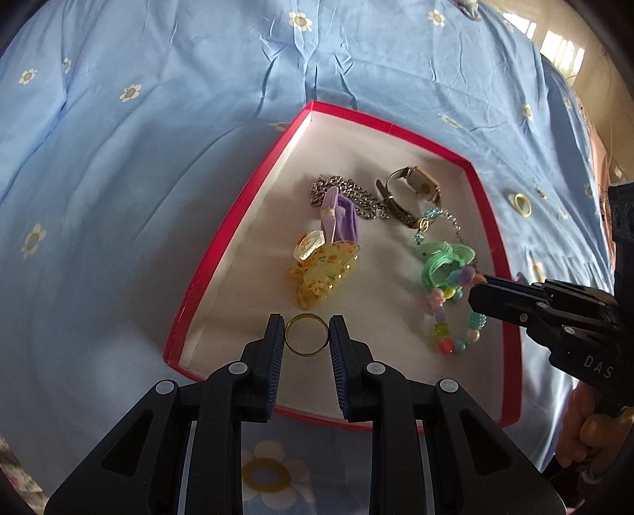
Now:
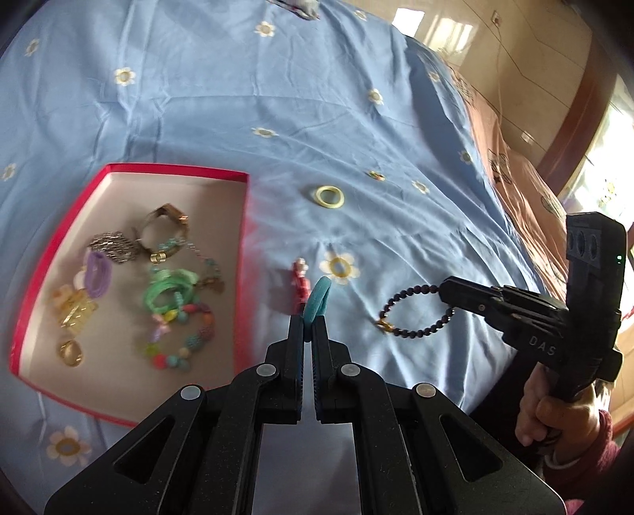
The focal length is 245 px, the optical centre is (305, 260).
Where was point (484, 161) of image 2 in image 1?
[597, 197]
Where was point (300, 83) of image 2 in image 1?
[471, 81]
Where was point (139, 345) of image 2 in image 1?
[413, 326]
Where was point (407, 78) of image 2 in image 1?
[547, 99]
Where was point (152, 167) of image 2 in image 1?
[373, 122]
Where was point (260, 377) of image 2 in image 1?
on the gripper
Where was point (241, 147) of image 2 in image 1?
[440, 131]
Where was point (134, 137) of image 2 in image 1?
[315, 86]
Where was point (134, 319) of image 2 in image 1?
[402, 292]
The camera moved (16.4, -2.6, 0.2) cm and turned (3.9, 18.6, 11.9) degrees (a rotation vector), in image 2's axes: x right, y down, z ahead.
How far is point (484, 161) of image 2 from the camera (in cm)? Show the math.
Same point in image 1: (597, 197)
Lens distortion: too large to triangulate
Depth by eye ≈ 72.5 cm
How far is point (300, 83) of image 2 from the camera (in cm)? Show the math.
Same point in image 1: (471, 81)
Lens distortion: too large to triangulate
Depth by eye ≈ 45.1 cm
